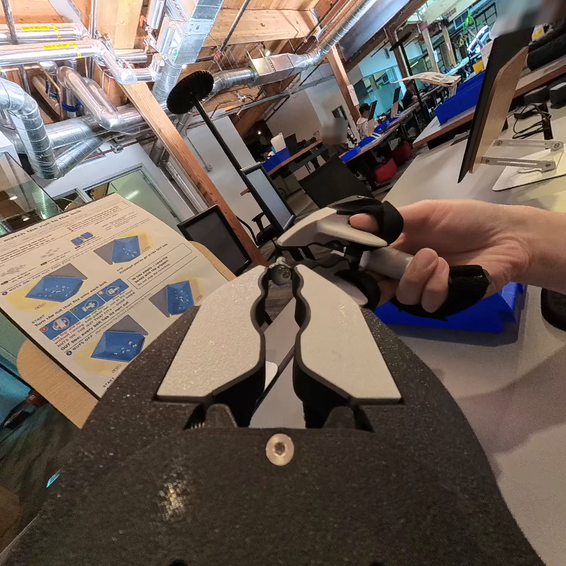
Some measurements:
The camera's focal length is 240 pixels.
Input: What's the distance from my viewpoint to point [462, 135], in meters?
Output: 1.43
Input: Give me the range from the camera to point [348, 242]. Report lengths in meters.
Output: 0.20
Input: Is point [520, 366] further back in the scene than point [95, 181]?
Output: No
